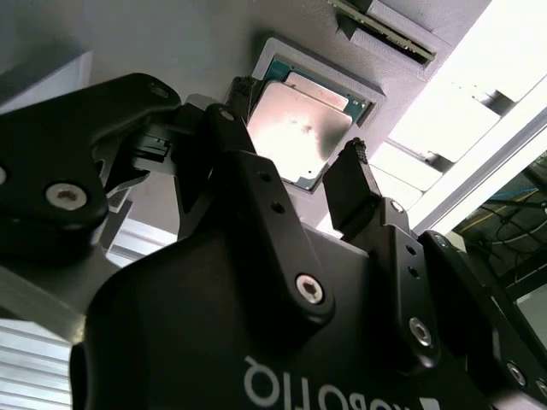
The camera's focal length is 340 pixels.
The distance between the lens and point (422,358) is 7cm.
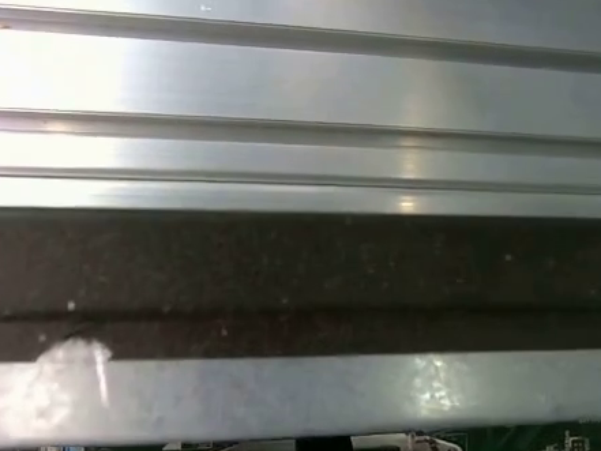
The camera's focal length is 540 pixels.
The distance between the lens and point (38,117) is 22cm.
